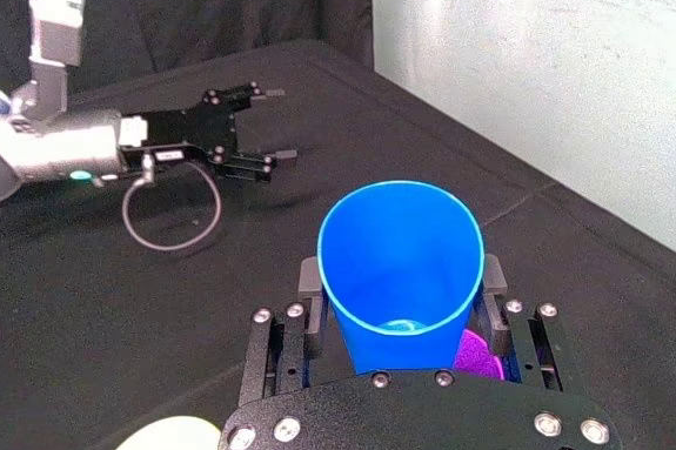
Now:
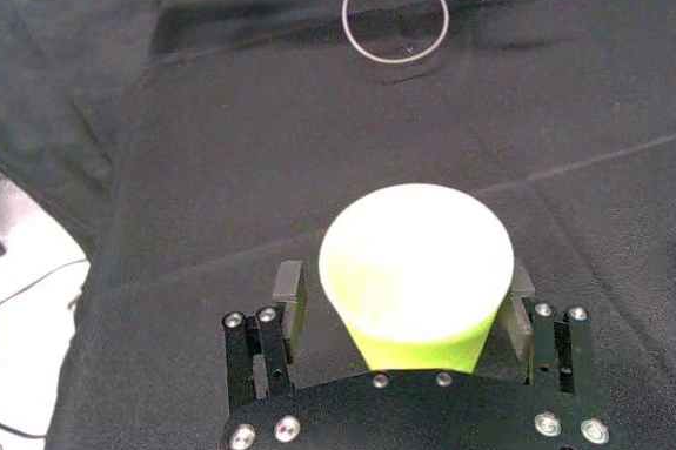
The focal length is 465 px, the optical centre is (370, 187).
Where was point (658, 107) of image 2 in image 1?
hidden
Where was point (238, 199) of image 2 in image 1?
[35, 418]
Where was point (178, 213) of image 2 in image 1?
out of view
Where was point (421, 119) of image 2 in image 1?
[207, 293]
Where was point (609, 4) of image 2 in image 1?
[355, 152]
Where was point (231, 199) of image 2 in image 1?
[27, 420]
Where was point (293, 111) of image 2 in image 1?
[88, 305]
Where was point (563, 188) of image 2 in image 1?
hidden
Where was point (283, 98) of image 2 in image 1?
[78, 292]
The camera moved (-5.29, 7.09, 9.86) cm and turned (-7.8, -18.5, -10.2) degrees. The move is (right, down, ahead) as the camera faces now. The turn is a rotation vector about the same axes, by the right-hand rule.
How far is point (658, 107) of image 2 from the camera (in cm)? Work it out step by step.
In image 1: hidden, so can't triangulate
Depth by eye ≈ 32.4 cm
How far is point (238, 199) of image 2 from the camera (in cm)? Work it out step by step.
In image 1: (35, 418)
Lens distortion: small
Corrected for the turn = (35, 418) rotated by (7.8, 18.5, 10.2) degrees = (212, 277)
Parallax in y = 277 − 199 = 78 px
Pixels from centre = 277 − 187 = 90 px
Depth = (focal length × move down − pixels from centre × move ahead) ÷ parallax = (465 × 7.09 − 90 × 9.86) ÷ 78 = (3296.85 − 887.4) ÷ 78 = 2409.45 ÷ 78 = 30.9 cm
